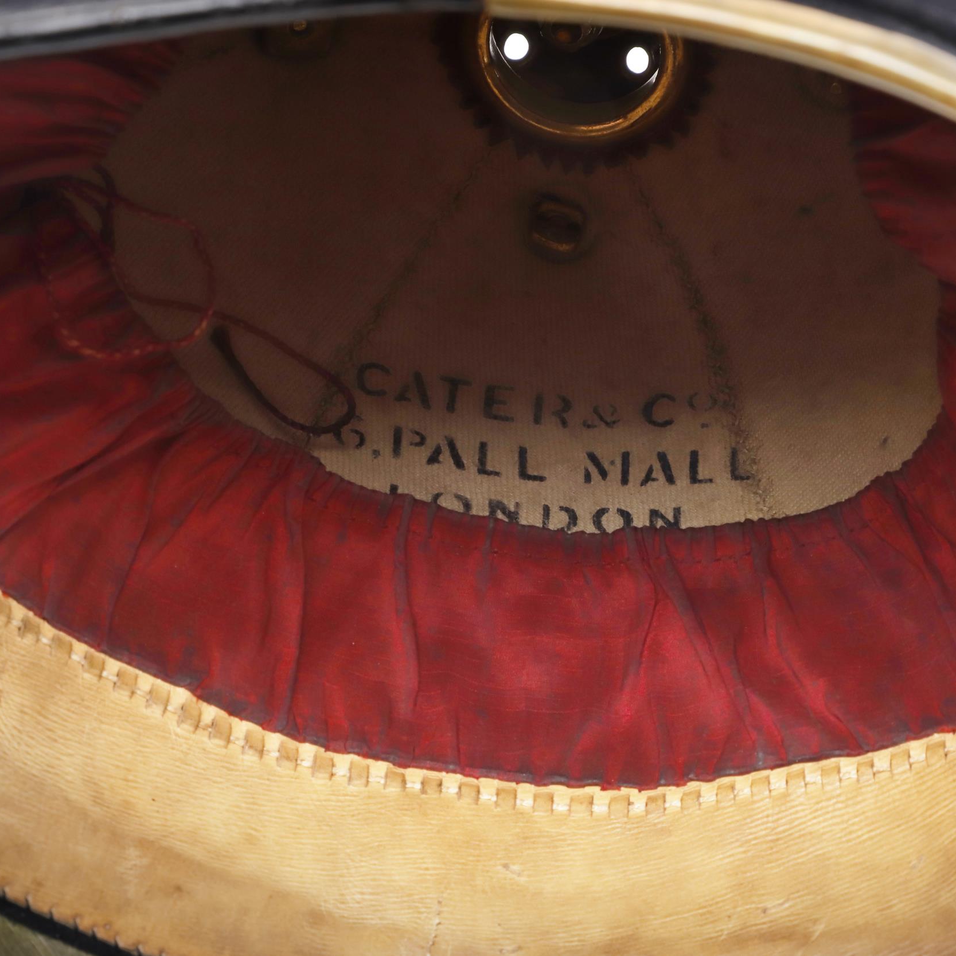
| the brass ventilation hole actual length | 4.5 centimetres |
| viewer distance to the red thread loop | 30.4 centimetres |
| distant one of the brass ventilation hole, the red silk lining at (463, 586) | the brass ventilation hole |
